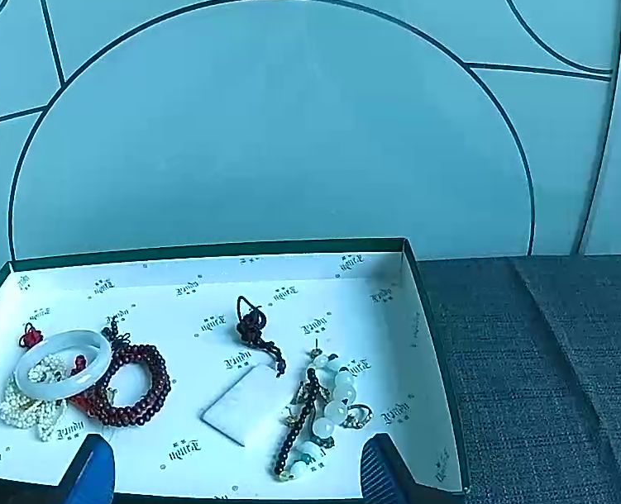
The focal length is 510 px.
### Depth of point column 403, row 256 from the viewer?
Around 38.4 cm.

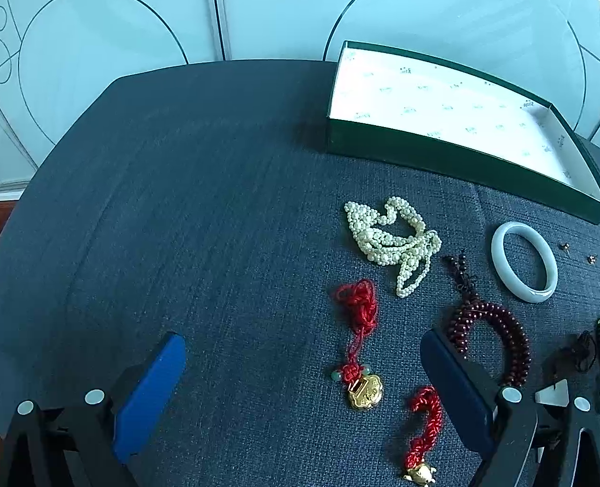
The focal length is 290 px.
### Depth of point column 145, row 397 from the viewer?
Around 7.0 cm.

